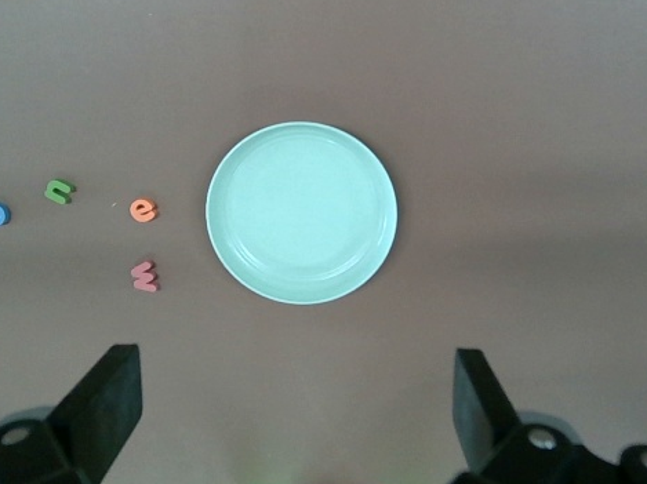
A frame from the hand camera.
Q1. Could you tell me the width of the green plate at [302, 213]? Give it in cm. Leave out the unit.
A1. 20.0

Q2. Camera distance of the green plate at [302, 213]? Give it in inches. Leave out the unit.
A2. 22.7

